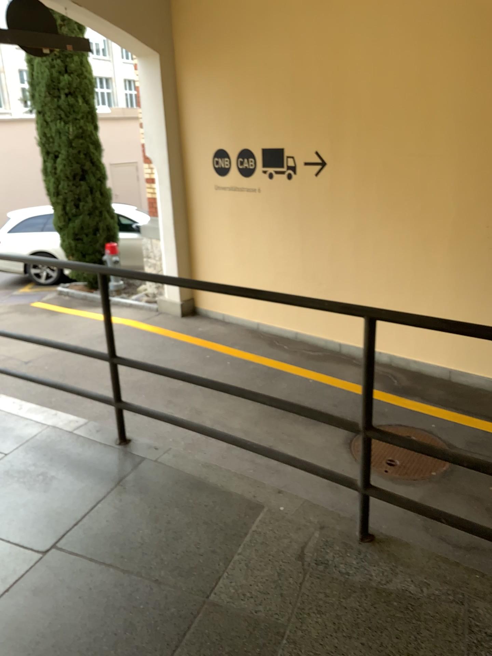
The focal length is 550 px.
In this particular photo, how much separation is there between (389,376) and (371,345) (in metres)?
3.23

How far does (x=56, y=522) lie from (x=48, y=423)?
2.98ft

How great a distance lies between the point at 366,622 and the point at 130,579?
0.82m

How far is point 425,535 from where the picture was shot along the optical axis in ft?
10.5

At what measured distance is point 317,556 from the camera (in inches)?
80.4

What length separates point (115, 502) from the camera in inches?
93.8

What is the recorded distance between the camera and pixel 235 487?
2.46 metres

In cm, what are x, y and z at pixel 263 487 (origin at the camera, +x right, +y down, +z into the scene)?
(9, 75, 248)

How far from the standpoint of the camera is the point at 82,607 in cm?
186

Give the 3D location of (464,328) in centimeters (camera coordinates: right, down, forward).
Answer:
(69, 2, 172)

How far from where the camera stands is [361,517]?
2078mm

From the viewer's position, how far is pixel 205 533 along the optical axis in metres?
2.18

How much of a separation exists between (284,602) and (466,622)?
0.58 m

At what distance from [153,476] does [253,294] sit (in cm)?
99

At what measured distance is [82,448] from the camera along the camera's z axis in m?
2.81

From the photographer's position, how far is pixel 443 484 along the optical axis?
12.7 feet

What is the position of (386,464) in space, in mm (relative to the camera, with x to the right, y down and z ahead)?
(1036, 1043, 4012)
